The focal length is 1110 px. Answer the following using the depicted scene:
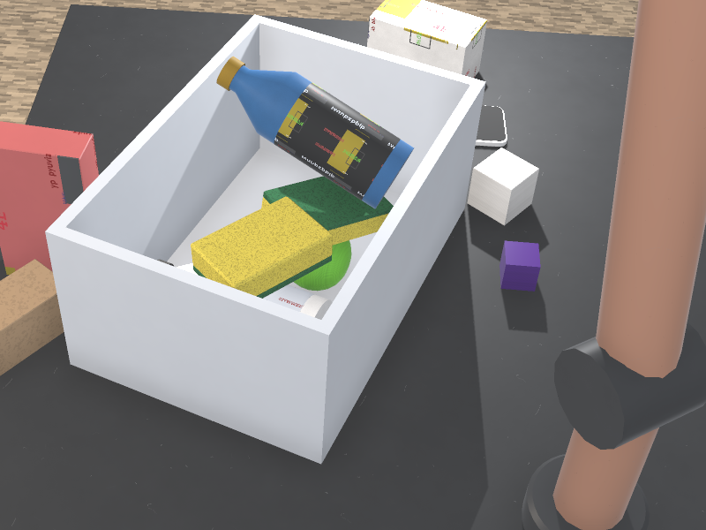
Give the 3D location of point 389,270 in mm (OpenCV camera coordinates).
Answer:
(32, 5, 981)

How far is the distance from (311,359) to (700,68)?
0.391 metres

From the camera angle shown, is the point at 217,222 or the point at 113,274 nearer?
the point at 113,274

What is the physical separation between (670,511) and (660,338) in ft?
0.897

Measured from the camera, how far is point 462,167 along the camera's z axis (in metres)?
1.144

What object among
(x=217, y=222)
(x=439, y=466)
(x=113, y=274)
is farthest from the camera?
(x=217, y=222)

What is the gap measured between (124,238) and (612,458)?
48.7 cm

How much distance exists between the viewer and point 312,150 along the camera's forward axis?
1.019m

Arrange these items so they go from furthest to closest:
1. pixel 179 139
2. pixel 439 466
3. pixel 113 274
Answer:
pixel 179 139 → pixel 439 466 → pixel 113 274

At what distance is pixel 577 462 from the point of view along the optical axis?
861 mm

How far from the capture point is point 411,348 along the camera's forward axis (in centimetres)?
107.9

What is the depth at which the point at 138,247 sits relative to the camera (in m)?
1.070

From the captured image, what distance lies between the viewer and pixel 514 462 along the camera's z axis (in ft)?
3.245

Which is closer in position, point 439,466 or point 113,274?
point 113,274

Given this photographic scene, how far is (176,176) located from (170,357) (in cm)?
21.5

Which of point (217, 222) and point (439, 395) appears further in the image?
point (217, 222)

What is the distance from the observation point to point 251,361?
921 mm

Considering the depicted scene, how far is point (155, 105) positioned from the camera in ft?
4.375

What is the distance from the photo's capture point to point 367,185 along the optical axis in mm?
1018

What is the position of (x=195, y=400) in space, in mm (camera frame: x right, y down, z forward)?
(-141, 122, 993)

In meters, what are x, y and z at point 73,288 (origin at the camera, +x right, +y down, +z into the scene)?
(-0.242, 0.020, 0.959)

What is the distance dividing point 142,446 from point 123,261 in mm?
179

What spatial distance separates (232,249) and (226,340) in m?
0.089
